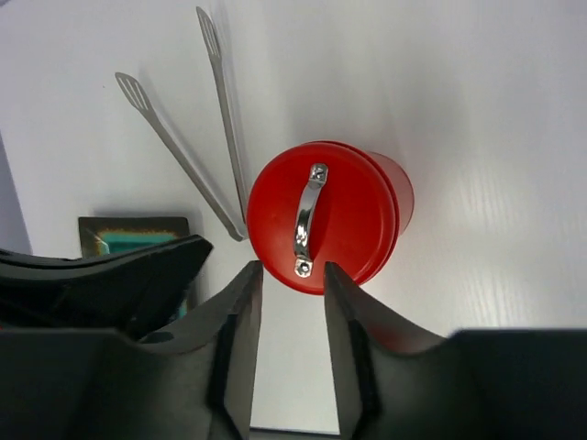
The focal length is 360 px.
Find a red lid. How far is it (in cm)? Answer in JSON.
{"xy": [353, 229], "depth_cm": 23.3}
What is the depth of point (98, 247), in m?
0.539
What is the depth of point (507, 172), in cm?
33.5
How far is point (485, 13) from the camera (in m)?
0.325
